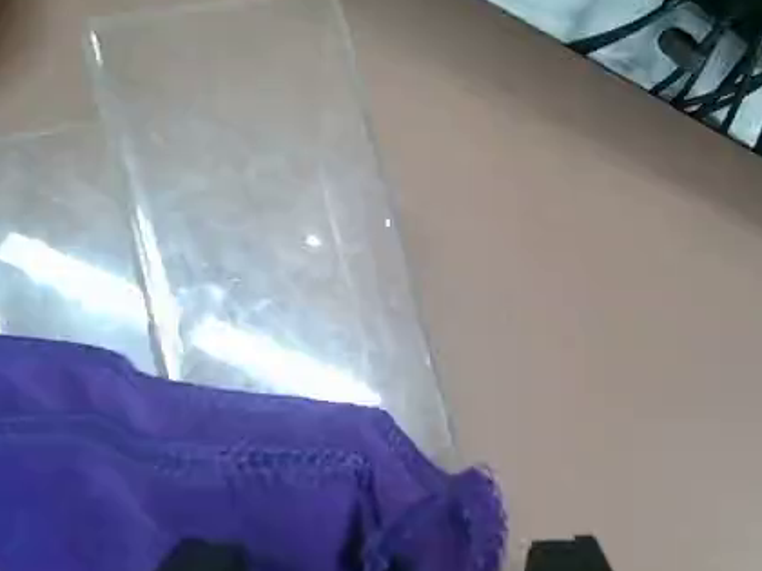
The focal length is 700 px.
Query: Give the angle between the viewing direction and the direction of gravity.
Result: 13 degrees
